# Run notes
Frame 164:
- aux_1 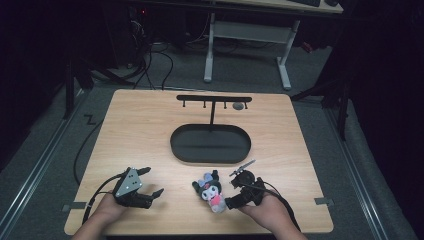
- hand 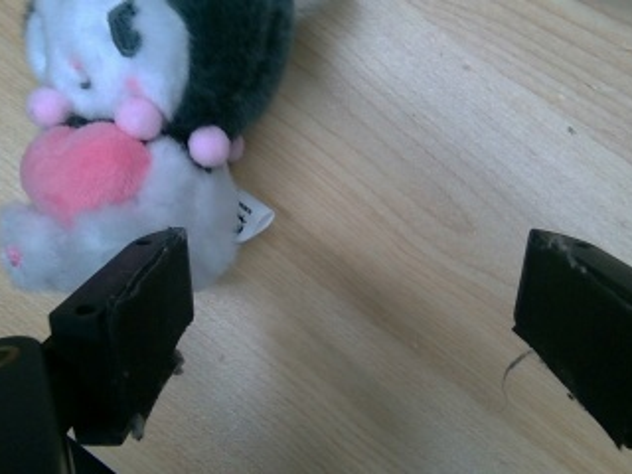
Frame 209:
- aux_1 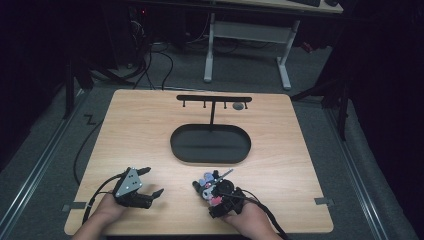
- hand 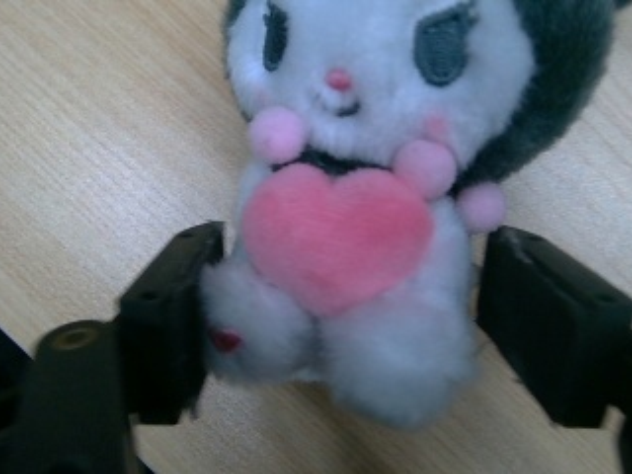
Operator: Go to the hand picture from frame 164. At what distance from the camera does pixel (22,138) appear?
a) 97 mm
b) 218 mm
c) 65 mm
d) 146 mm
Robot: d
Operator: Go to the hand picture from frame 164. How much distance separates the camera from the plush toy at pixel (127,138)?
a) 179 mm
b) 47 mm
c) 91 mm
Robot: c
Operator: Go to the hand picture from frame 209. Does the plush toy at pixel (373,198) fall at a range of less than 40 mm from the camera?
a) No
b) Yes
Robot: a
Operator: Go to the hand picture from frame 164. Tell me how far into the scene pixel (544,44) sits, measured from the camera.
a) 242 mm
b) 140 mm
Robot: b
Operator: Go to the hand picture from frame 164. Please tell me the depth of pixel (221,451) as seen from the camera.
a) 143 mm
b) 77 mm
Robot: a
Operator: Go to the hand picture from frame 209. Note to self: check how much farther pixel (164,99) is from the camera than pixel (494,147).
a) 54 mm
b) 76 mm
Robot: a
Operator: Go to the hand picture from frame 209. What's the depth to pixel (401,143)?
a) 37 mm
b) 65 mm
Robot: b
